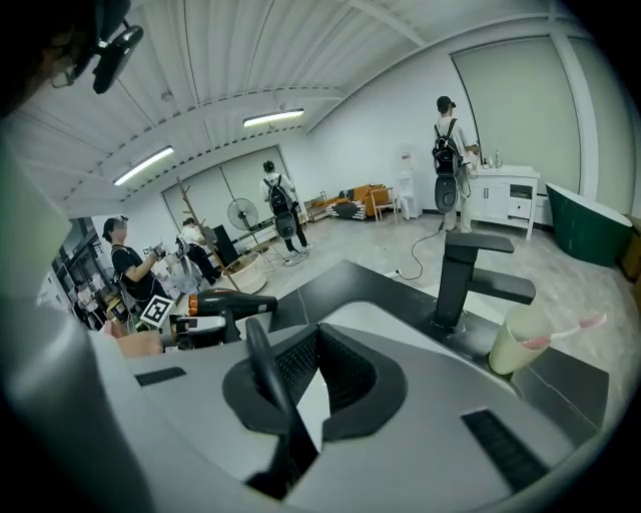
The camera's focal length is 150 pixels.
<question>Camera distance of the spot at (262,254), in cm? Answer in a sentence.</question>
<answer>Relative to the camera, the spot at (262,254) sits at a depth of 338.2 cm.</answer>
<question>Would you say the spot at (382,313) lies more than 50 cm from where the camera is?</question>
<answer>No.</answer>
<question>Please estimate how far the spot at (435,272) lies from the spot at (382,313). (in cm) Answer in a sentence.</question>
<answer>In the real scene, the spot at (435,272) and the spot at (382,313) are separated by 135.1 cm, point to point.</answer>
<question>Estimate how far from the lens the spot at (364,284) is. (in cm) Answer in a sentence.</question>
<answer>From the lens, the spot at (364,284) is about 44.2 cm away.</answer>
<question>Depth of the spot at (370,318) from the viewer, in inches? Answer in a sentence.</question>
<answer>Along the camera's viewing axis, the spot at (370,318) is 13.1 in out.</answer>
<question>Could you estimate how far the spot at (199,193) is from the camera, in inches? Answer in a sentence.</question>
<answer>Looking through the camera, the spot at (199,193) is about 124.9 in away.</answer>
